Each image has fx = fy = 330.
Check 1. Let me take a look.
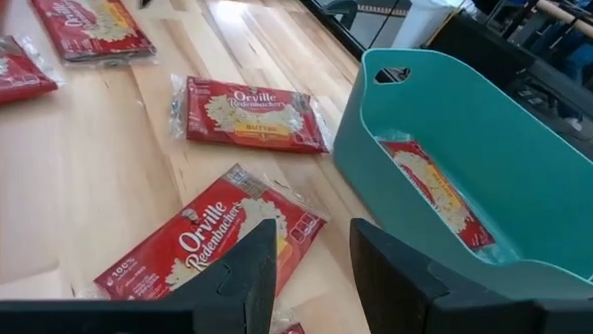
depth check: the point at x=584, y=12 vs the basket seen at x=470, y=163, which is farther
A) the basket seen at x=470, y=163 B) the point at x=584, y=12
B) the point at x=584, y=12
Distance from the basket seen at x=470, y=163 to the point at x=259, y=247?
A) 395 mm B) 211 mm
A) 395 mm
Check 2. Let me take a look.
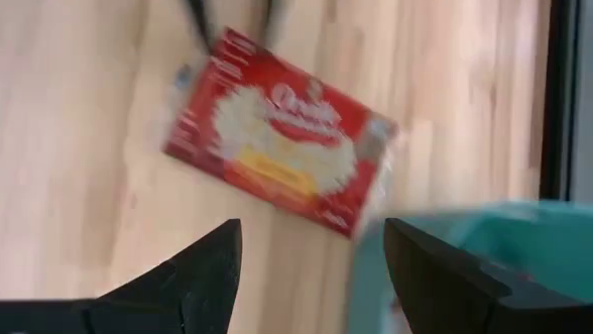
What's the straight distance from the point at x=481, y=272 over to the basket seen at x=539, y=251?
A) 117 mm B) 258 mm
B) 258 mm
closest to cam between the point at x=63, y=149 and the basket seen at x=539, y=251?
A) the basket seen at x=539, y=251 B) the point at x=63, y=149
B) the point at x=63, y=149
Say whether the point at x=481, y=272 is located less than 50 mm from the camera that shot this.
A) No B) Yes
A) No
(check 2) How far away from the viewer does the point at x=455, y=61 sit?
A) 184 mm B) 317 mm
B) 317 mm
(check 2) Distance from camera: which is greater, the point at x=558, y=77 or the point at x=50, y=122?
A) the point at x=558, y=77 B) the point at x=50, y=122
A) the point at x=558, y=77
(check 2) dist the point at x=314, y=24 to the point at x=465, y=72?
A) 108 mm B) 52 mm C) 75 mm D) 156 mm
D) 156 mm
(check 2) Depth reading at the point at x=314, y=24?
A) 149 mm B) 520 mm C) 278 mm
C) 278 mm
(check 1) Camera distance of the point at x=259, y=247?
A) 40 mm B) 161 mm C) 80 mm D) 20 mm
C) 80 mm
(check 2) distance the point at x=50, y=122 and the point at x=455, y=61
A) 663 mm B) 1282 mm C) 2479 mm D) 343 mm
D) 343 mm
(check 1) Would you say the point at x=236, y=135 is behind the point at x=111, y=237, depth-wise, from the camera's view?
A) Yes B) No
A) Yes
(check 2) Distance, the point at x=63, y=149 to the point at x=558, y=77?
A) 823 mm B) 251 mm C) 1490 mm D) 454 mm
D) 454 mm
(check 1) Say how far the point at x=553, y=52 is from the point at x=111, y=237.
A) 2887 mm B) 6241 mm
A) 2887 mm
